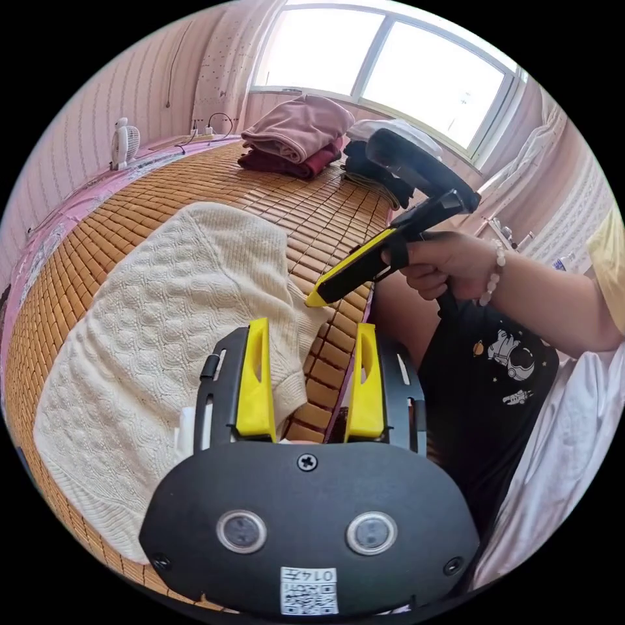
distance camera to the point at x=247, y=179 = 40.3 centimetres
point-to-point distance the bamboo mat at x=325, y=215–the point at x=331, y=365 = 32.3 centimetres
